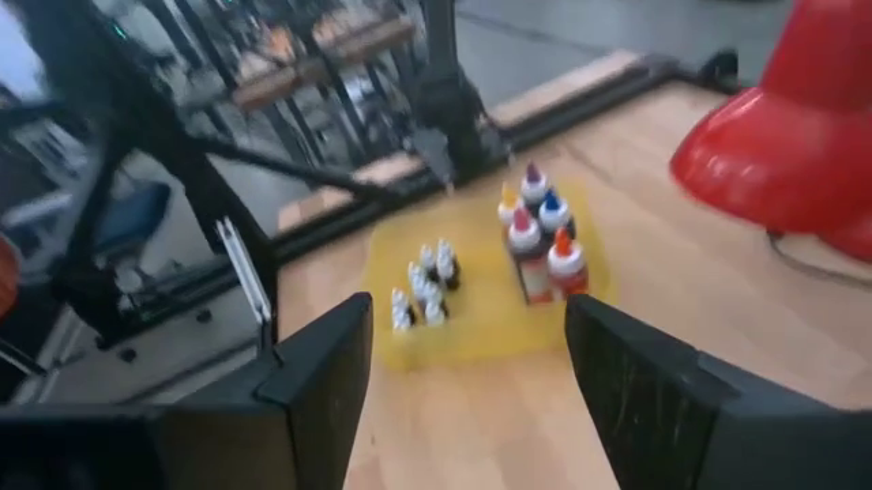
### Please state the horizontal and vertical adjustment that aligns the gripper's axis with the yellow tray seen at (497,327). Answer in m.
Go 0.049 m to the right and 0.167 m down.

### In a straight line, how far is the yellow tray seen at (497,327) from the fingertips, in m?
It measures 0.320 m.

